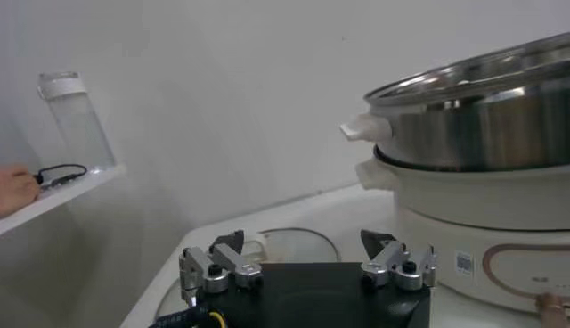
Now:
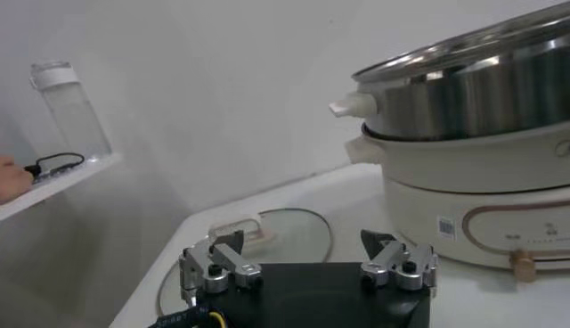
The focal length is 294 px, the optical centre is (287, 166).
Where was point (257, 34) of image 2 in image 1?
[267, 49]
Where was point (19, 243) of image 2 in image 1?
[17, 252]
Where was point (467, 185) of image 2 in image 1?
[488, 220]
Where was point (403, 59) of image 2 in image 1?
[416, 79]
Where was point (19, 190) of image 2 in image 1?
[20, 203]
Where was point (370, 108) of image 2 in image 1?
[385, 133]
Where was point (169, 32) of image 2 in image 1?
[179, 45]
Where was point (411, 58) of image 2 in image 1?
[424, 78]
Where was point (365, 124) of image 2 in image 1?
[377, 146]
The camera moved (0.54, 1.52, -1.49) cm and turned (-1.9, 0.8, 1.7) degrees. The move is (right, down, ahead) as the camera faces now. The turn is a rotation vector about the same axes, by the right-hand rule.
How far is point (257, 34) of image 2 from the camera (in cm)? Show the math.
Match in image 1: (267, 49)
Lens distortion: small
Corrected for the turn = (267, 49) rotated by (1.9, -0.8, -1.7) degrees = (259, 38)
Parallax in y = 38 - 34 = 4 px, too small to triangulate
Depth ≈ 63.8 cm
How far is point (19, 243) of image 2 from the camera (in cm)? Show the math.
Match in image 1: (17, 252)
Lens distortion: small
Corrected for the turn = (17, 252) rotated by (1.9, -0.8, -1.7) degrees = (15, 251)
Parallax in y = 251 - 243 = 8 px, too small to triangulate
Depth ≈ 77.4 cm
